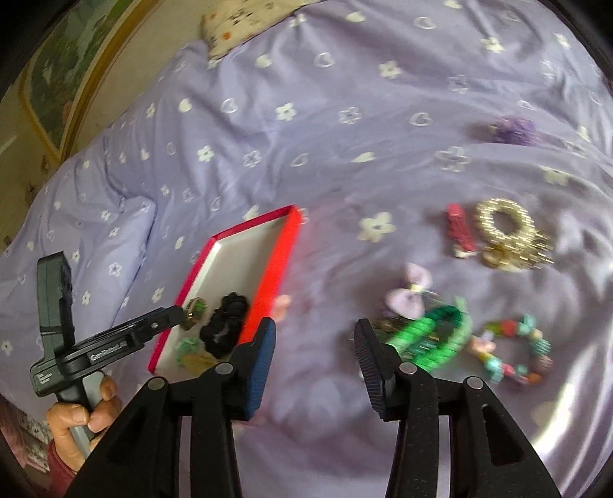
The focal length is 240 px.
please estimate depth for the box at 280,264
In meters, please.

0.285 m.

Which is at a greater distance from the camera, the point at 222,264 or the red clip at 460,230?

The point at 222,264.

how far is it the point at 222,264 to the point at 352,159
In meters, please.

0.287 m.

